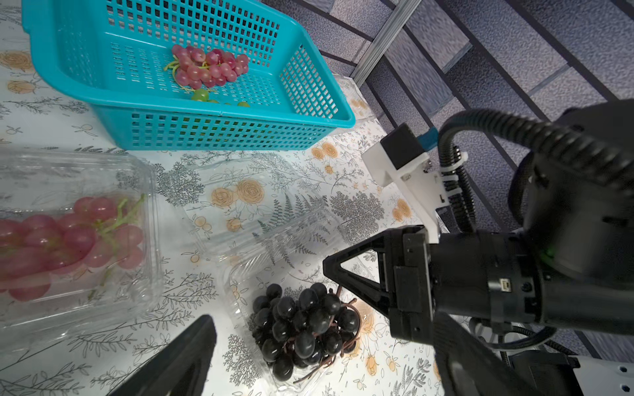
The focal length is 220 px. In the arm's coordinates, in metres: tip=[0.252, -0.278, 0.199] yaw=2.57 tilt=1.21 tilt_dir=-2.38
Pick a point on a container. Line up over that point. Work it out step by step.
Container: at (76, 299)
Going straight down, the gripper lands at: (221, 358)
Gap right in the image ≈ -0.126 m
Gap up in the image ≈ 0.034 m
Image right, in the arm's axes = (cos(yaw), sin(yaw)) = (cos(2.57), sin(2.57)) = (-0.841, 0.541)
Image up, in the arm's axes = (-sin(yaw), cos(yaw)) = (-0.541, -0.841)
Move = gap right × image right + gap up × image up = -0.126 × (-0.841, 0.541) + 0.034 × (-0.541, -0.841) = (0.088, -0.097) m
Target = tip + move = (0.252, -0.278) + (0.088, -0.097) = (0.340, -0.375) m
Length of the move = √(0.088² + (-0.097)²) = 0.131 m
Lined up before moving (within 0.02 m)? 0.131 ≥ 0.02, so no
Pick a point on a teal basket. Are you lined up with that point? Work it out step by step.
Teal basket: at (102, 44)
Going straight down, the gripper lands at: (221, 358)
Gap right in the image ≈ -0.247 m
Gap up in the image ≈ 0.324 m
Image right, in the arm's axes = (cos(yaw), sin(yaw)) = (cos(2.57), sin(2.57)) = (-0.841, 0.541)
Image up, in the arm's axes = (-sin(yaw), cos(yaw)) = (-0.541, -0.841)
Move = gap right × image right + gap up × image up = -0.247 × (-0.841, 0.541) + 0.324 × (-0.541, -0.841) = (0.032, -0.406) m
Target = tip + move = (0.252, -0.278) + (0.032, -0.406) = (0.284, -0.684) m
Length of the move = √(0.032² + (-0.406)²) = 0.407 m
Lined up (within 0.02 m)? 0.407 ≥ 0.02, so no
